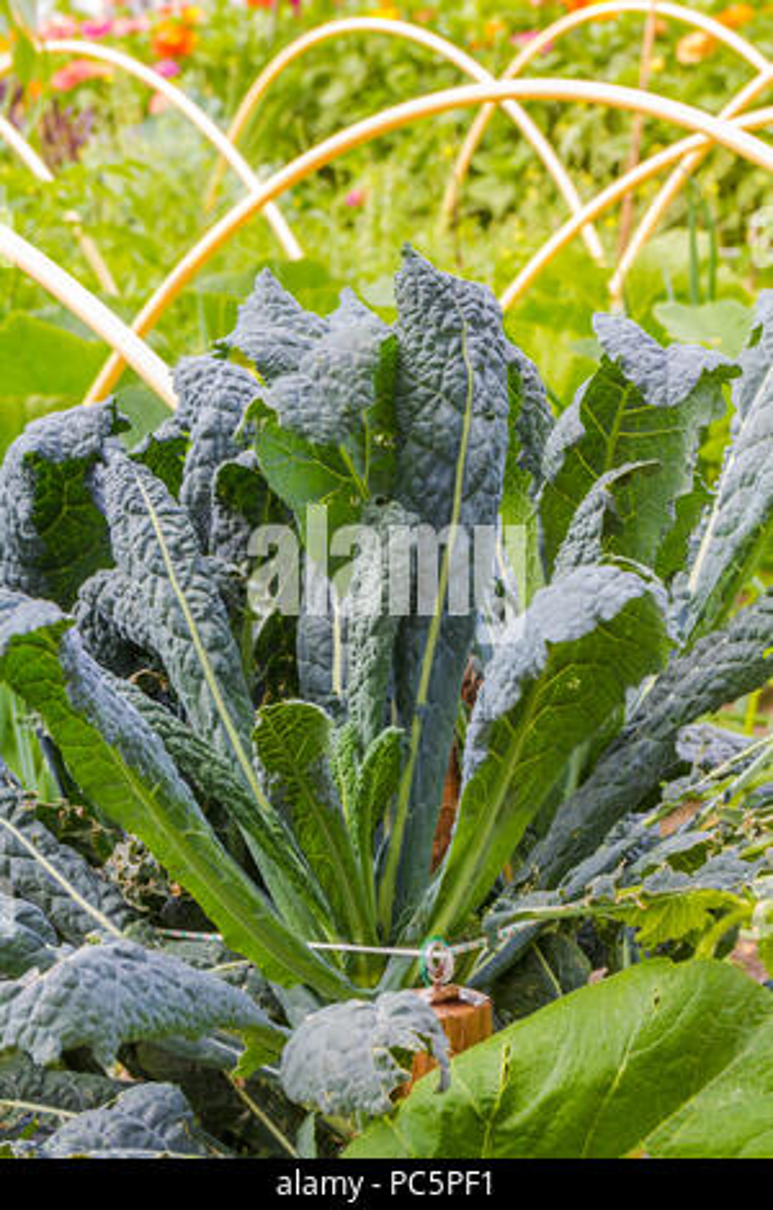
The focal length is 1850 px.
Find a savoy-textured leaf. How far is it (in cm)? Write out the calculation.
Position in the image: (441, 495)
Opposite edges: (410, 902), (457, 279)
Size in pixels = √((457 - 410)² + (902 - 279)²) = 625 px
True size ≈ 38.0 cm
Depth = focal length × true size / size in pixels = 1850 × 38.0 / 625 = 112.5 cm
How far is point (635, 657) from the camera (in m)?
1.034
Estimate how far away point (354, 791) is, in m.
1.097
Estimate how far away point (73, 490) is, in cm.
120.7
